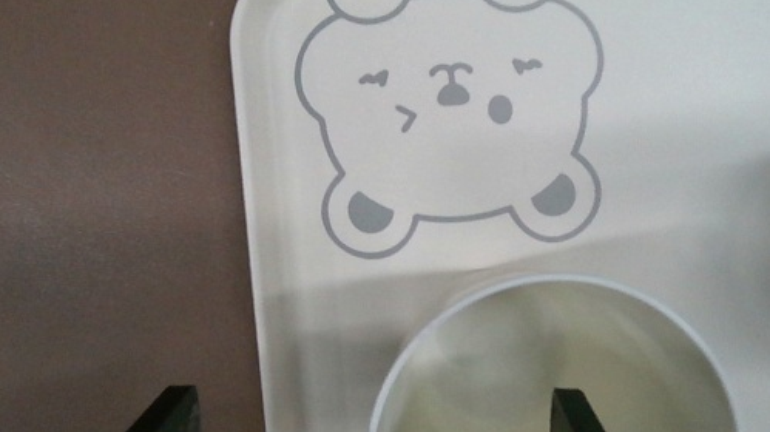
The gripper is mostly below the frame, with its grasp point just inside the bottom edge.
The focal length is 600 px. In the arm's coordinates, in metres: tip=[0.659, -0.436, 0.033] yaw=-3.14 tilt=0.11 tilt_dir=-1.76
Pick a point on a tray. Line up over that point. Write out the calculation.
Tray: pixel (718, 50)
Spot straight below the gripper: (374, 421)
Gap right in the image ≈ 0.117 m
Gap up in the image ≈ 0.111 m
Image right, in the arm's axes = (cos(yaw), sin(yaw)) = (cos(-3.14), sin(-3.14)) = (-1.000, -0.002)
Image up, in the arm's axes = (-sin(yaw), cos(yaw)) = (0.002, -1.000)
Move = gap right · image right + gap up · image up = 0.117 · (-1.000, -0.002) + 0.111 · (0.002, -1.000) = (-0.117, -0.111) m
New position = tip + move = (0.659, -0.436) + (-0.117, -0.111) = (0.542, -0.547) m
Length of the move = √((-0.117)² + (-0.111)²) = 0.161 m
Lined up before moving (within 0.02 m)? 0.161 ≥ 0.02, so no
